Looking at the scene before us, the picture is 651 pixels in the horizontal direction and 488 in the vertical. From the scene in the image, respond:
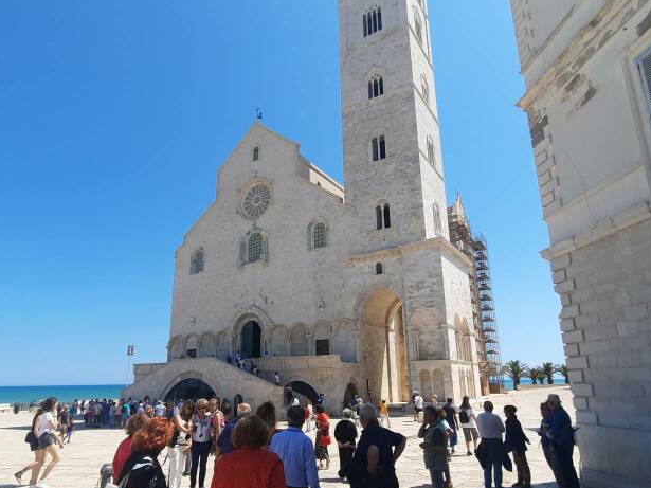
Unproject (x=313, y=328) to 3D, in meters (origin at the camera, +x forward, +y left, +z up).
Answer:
(25.45, 0.69, -4.90)

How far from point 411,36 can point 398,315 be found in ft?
57.5

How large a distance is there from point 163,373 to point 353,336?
1039cm

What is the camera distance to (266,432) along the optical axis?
2.98m

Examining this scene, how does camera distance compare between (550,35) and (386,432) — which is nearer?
(386,432)

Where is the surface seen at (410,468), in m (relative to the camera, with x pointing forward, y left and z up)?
(10.03, -1.91, -5.12)

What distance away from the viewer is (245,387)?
21.3 metres

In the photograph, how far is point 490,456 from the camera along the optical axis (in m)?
7.35

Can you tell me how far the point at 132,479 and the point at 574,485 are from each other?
651cm

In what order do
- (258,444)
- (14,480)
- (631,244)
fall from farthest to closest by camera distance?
(14,480) > (631,244) > (258,444)

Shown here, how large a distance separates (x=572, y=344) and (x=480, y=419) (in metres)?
2.39

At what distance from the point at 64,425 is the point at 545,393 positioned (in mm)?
31965

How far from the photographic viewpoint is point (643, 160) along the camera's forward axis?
7144mm

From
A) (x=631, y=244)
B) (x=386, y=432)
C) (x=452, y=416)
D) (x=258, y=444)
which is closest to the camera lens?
(x=258, y=444)

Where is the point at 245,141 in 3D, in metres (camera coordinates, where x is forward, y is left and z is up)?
(31.94, 5.66, 7.04)

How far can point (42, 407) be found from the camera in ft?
26.8

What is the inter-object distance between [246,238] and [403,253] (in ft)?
35.4

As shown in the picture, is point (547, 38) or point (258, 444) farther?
point (547, 38)

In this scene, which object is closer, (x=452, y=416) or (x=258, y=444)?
(x=258, y=444)

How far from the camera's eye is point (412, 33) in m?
28.8

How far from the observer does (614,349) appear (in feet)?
24.2

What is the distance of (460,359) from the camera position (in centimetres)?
2323

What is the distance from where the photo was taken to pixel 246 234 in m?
29.5
